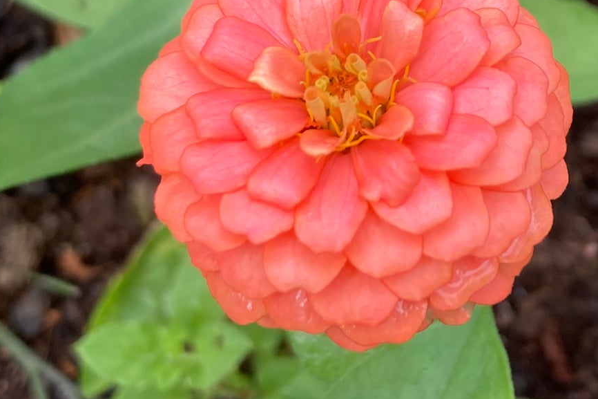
Question: how far between the flower petal at (332, 208) and the zinnia flower at (357, 137)
(in cm) Number only.
Answer: 1.5

Question: What distance separates the zinnia flower from the camera (cm)? Number only.
Answer: 20.5

